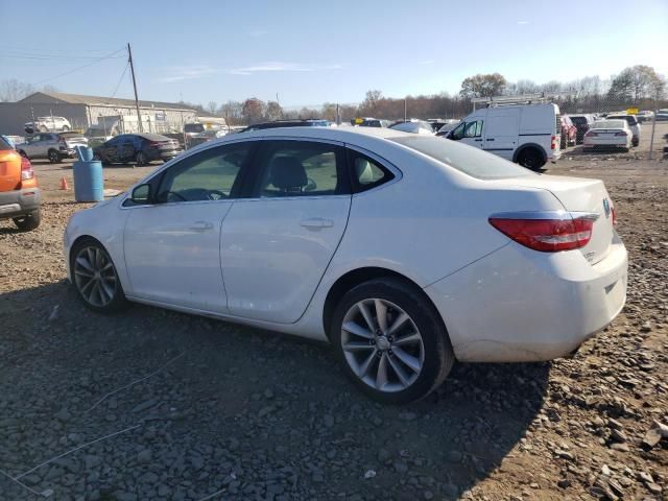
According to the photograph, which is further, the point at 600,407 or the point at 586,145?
the point at 586,145

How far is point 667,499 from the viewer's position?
2348mm

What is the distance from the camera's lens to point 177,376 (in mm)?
3586

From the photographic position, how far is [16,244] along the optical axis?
7508mm

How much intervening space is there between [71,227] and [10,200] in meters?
3.61

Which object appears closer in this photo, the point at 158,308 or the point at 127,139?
the point at 158,308

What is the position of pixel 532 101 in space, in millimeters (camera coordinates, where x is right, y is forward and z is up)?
(8145, 21328, 6093)

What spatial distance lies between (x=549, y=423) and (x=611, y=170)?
52.8 ft

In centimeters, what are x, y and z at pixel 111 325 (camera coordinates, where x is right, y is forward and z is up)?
(-190, 444, -64)

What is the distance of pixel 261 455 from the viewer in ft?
8.97

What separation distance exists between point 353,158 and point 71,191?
43.8 feet

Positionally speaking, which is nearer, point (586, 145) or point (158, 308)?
point (158, 308)

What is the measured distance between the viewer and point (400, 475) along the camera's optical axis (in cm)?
256

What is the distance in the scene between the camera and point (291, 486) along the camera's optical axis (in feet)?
8.23

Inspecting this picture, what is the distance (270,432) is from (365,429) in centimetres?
53

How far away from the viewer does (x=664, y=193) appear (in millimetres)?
10930

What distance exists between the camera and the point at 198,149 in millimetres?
4055

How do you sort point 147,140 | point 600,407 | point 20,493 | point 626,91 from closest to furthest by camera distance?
1. point 20,493
2. point 600,407
3. point 147,140
4. point 626,91

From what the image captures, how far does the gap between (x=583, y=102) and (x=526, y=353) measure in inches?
1726

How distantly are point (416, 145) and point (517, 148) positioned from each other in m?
14.8

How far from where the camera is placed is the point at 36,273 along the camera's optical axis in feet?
19.6

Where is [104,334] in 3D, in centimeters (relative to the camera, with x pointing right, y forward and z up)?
(-188, 427, -69)

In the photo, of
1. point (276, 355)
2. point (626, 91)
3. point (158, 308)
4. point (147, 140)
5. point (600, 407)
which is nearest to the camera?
point (600, 407)
